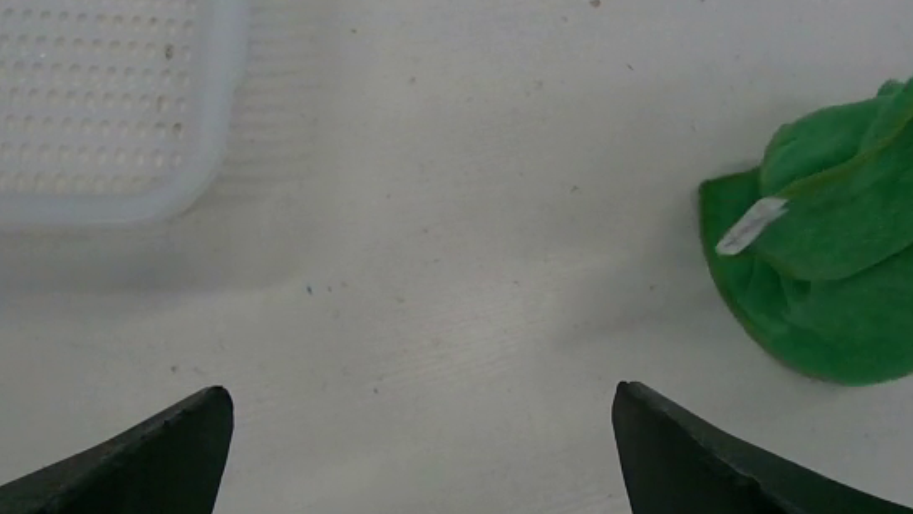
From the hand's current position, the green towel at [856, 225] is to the right.
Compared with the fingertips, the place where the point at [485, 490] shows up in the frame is lower.
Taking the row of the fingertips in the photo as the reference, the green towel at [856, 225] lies above it.
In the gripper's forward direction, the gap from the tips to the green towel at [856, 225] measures 10 centimeters.
